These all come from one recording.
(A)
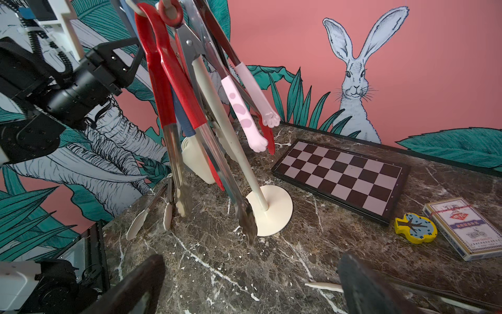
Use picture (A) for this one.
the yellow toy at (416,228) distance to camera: 31 centimeters
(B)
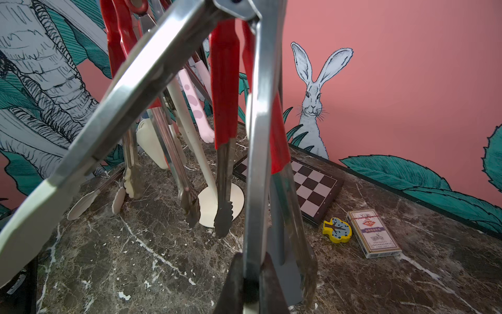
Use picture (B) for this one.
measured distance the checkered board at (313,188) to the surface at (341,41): 33 centimeters
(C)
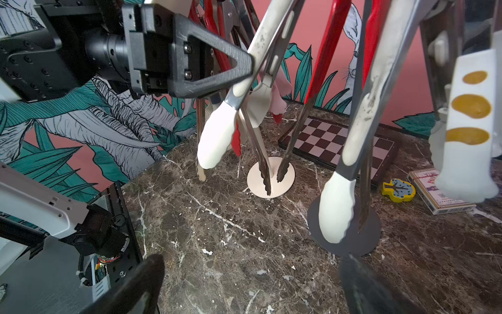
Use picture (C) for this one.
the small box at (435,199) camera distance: 34 centimeters
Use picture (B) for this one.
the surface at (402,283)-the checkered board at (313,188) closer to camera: the surface at (402,283)
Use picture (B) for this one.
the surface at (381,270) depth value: 32 centimeters
